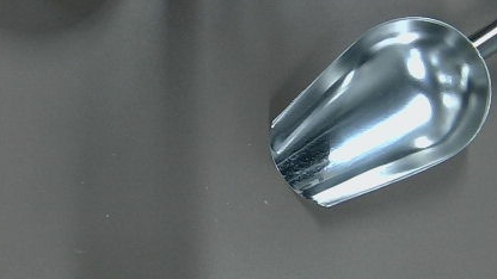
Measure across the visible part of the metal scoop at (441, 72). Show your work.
Physical size ≈ 8.7 cm
Endpoints: (419, 18), (470, 140)
Size in pixels = √((470 − 419)² + (140 − 18)²) = 132 px
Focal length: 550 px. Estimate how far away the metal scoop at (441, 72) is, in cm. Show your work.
Distance from the camera = focal length × physical size / size in pixels = 550 × 8.7 / 132 = 36.2 cm
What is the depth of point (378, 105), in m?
0.37
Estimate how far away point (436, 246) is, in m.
0.39
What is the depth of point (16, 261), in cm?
40.4
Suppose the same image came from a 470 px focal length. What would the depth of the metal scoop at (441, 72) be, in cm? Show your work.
Distance from the camera = focal length × physical size / size in pixels = 470 × 8.7 / 132 = 31.0 cm
